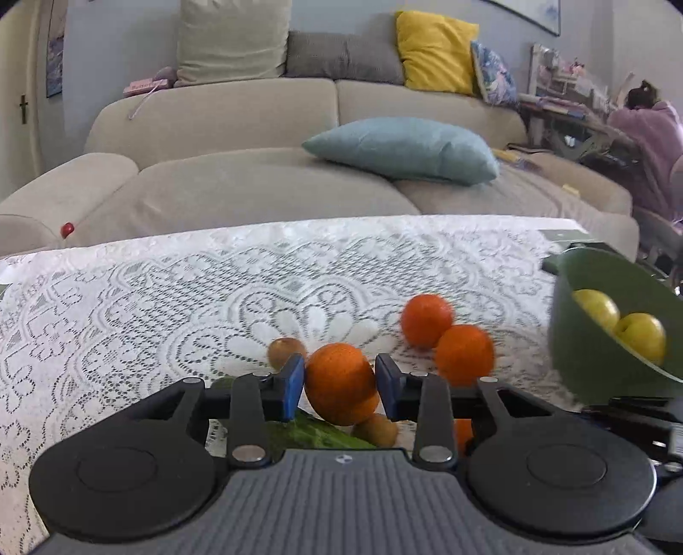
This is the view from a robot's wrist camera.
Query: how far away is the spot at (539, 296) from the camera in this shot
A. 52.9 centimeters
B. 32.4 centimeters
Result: B
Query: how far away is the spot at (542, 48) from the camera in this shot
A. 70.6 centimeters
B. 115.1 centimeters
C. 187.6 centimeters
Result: B
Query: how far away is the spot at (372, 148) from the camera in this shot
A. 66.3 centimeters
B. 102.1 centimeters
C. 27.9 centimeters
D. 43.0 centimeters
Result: A
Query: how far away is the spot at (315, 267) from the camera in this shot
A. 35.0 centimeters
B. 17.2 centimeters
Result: A
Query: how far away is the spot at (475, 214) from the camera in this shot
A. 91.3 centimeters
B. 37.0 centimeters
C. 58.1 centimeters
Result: C
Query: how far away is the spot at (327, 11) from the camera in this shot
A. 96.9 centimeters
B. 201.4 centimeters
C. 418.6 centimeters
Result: A
